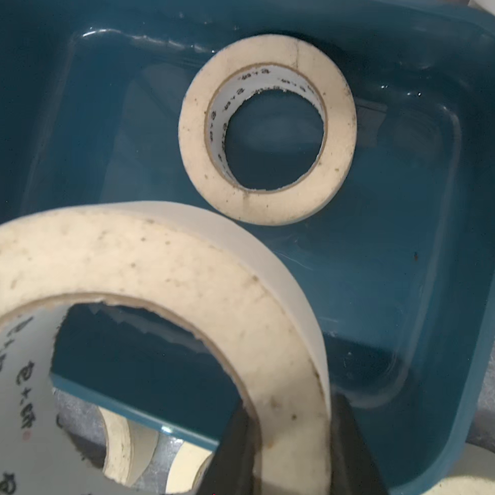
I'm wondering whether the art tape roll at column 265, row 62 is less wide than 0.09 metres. No
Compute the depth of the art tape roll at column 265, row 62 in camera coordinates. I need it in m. About 0.221 metres
